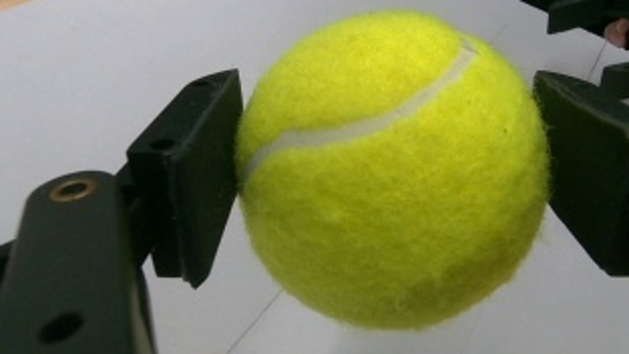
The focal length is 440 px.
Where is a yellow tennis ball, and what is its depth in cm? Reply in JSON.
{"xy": [394, 169], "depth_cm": 7.4}
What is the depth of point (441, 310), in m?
0.084
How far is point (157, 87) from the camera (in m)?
0.299
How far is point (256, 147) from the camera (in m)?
0.088
